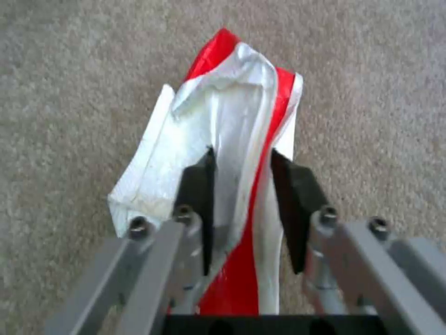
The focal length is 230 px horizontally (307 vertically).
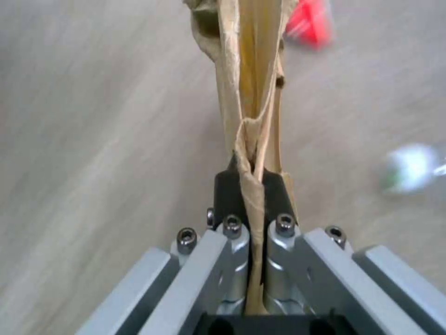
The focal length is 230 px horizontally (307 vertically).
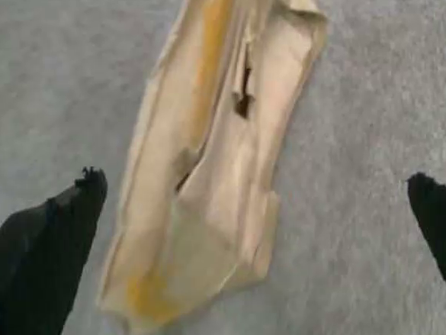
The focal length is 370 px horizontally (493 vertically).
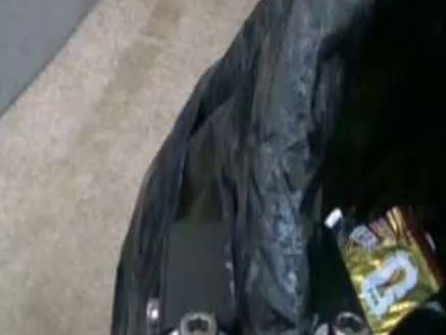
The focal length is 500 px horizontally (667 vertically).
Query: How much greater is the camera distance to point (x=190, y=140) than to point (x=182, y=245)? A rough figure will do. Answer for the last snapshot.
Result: 4 cm
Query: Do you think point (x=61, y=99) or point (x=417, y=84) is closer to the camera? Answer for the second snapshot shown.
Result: Point (x=61, y=99)
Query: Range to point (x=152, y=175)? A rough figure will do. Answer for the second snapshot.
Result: 21 cm
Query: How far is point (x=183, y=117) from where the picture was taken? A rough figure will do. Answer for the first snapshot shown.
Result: 14 cm
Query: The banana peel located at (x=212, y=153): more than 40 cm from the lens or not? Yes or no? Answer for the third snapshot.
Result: No
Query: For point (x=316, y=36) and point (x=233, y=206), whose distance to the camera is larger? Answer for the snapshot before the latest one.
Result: Point (x=316, y=36)
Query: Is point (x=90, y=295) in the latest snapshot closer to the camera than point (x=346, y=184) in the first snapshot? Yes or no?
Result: No
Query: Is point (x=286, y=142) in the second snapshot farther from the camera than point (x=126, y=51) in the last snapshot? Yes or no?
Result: No
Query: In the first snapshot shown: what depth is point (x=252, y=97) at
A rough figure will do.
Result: 13 cm
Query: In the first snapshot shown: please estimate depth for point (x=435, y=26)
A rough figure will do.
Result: 22 cm
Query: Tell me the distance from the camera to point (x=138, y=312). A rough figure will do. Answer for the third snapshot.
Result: 19 cm
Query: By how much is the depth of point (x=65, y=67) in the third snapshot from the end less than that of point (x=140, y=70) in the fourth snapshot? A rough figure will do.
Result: 43 cm
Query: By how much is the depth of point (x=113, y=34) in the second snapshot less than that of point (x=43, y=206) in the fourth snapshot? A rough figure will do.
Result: 24 cm
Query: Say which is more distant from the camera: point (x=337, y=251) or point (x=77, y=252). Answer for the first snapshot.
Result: Point (x=77, y=252)
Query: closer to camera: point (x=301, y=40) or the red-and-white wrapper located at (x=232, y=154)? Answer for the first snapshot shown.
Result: The red-and-white wrapper located at (x=232, y=154)
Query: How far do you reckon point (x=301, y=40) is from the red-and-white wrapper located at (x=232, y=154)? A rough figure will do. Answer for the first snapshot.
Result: 10 cm
